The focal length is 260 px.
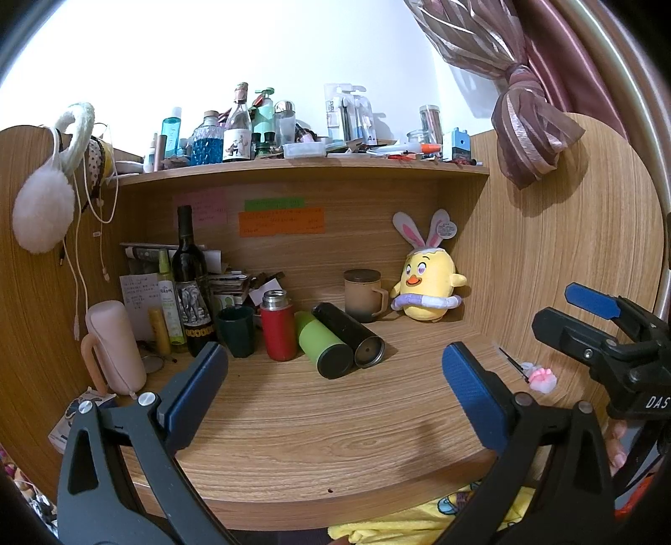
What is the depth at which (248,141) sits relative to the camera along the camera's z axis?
0.395 metres

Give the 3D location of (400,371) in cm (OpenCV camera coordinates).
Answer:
(11.4, 17.5, 42.2)

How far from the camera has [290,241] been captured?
0.629 metres

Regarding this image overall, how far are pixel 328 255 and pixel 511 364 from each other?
1.631 feet

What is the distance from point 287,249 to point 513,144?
53.7 centimetres

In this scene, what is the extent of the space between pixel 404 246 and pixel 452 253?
0.136 meters

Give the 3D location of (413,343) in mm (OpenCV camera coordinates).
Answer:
(163, 151, 512)

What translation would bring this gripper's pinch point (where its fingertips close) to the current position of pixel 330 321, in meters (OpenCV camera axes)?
(-0.010, 0.065, 0.382)

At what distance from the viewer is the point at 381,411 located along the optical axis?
0.326 metres

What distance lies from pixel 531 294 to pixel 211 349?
49.5 centimetres

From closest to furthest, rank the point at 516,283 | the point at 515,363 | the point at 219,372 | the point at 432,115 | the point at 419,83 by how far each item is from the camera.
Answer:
the point at 219,372, the point at 515,363, the point at 516,283, the point at 432,115, the point at 419,83

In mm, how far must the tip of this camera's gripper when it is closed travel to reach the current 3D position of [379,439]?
234

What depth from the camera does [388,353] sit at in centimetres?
48.5

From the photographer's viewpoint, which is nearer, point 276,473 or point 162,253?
point 276,473

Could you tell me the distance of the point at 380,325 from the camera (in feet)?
1.982

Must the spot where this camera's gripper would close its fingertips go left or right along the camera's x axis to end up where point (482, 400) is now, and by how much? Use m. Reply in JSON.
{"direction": "right", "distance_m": 0.052}

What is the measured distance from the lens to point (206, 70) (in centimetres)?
47.8

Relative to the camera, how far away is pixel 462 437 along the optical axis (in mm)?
253

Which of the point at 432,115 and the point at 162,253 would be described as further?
the point at 432,115

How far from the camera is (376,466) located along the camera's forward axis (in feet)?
0.757

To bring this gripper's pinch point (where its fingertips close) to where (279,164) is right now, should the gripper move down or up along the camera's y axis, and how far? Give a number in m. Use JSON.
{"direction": "up", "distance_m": 0.206}

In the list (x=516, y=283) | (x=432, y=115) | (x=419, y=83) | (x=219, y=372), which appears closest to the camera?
(x=219, y=372)

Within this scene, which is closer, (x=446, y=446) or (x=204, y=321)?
(x=446, y=446)

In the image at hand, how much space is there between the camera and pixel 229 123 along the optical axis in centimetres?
38.1

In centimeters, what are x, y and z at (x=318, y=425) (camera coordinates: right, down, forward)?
(-2.3, 20.7, 30.3)

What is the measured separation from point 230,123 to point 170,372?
478 mm

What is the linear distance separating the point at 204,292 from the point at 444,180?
24.97 inches
